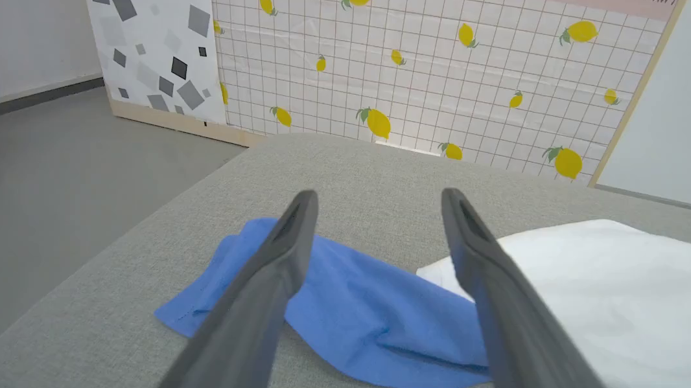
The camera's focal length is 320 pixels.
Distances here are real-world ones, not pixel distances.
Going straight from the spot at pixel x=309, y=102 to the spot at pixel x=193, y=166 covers 46 cm.
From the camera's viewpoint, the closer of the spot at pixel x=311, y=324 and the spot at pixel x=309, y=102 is the spot at pixel x=311, y=324.
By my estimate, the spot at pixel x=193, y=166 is 112 cm from the camera.
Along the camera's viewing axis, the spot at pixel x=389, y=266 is 25 cm out.
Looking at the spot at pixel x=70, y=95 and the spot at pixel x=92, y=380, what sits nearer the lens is the spot at pixel x=92, y=380.
